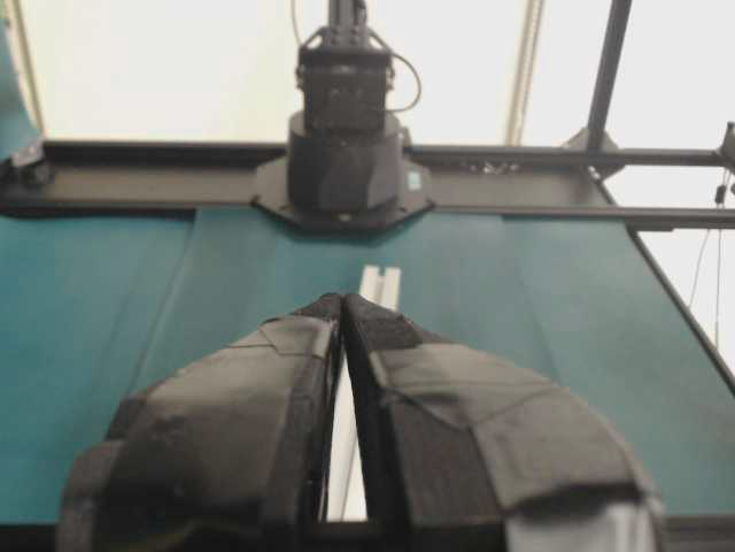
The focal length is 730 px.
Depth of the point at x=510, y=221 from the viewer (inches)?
34.1 in or so.
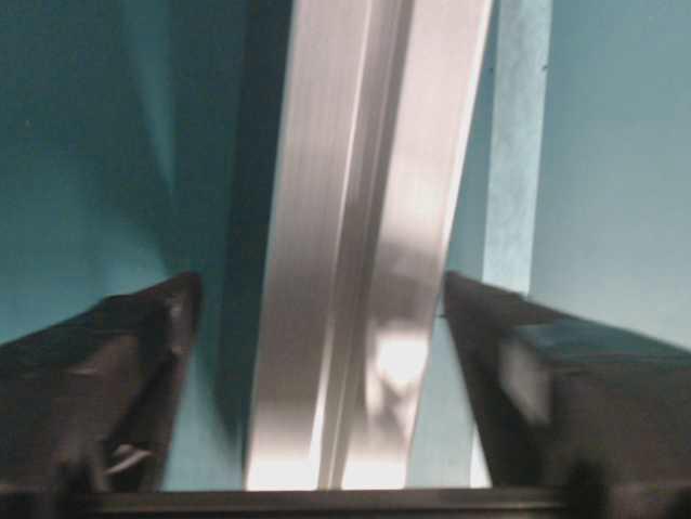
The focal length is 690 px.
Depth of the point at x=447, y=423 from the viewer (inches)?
7.3 in or so.
